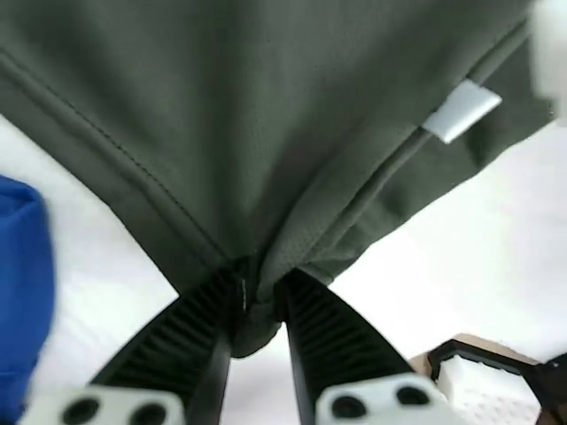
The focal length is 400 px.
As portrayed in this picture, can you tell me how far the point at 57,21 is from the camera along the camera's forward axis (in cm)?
11.3

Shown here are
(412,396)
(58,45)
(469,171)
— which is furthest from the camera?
(469,171)

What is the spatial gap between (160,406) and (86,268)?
112 millimetres

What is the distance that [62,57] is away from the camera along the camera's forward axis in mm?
118

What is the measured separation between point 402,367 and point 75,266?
13.8 cm

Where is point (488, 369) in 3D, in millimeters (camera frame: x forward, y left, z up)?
(206, -105, -81)

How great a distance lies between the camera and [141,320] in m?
0.182

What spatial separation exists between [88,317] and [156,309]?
0.030m

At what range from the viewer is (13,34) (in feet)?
0.370

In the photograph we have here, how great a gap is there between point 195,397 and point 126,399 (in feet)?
0.042

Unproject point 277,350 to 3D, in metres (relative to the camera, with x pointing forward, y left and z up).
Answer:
(0.199, 0.003, -0.068)

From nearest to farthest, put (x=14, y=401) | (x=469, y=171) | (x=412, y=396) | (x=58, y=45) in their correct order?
(x=412, y=396)
(x=58, y=45)
(x=469, y=171)
(x=14, y=401)

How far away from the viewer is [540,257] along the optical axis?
0.181 m

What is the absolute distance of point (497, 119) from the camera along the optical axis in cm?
14.0

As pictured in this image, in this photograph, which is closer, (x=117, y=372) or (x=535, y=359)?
(x=117, y=372)

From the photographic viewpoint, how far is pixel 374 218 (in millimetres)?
153

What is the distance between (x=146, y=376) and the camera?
8.1cm

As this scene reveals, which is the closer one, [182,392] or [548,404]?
[182,392]

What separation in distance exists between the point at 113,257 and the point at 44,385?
90 millimetres

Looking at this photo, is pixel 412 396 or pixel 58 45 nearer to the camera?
pixel 412 396

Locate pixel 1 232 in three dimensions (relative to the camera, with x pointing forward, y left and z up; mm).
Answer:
(137, 96, -7)

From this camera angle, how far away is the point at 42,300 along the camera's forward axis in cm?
16.0

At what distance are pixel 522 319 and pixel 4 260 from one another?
0.742 feet
